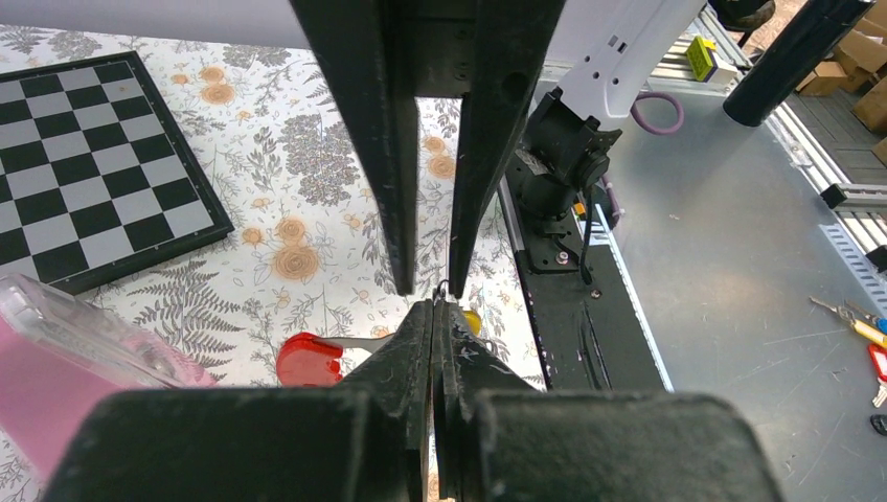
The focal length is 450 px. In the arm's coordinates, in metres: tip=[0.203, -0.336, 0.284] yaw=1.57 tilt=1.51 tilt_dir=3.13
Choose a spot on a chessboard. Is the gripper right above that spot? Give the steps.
Chessboard: at (109, 201)
Where the gripper would land: (392, 473)
Offset right in the picture ≈ -0.295 m
Offset up in the picture ≈ 0.227 m
Picture right, in the arm's axes = (cos(yaw), sin(yaw)) = (cos(1.57), sin(1.57)) = (0.001, 1.000)
Picture up, in the arm's axes = (-sin(yaw), cos(yaw)) = (-1.000, 0.001)
Move = offset right · picture right + offset up · picture up = -0.295 · (0.001, 1.000) + 0.227 · (-1.000, 0.001) = (-0.227, -0.295) m
Goal = tip + move = (0.203, -0.336) + (-0.227, -0.295) = (-0.024, -0.631) m
Distance to move = √((-0.227)² + (-0.295)²) = 0.372 m
Lined up (within 0.02 m)? 0.372 ≥ 0.02, so no
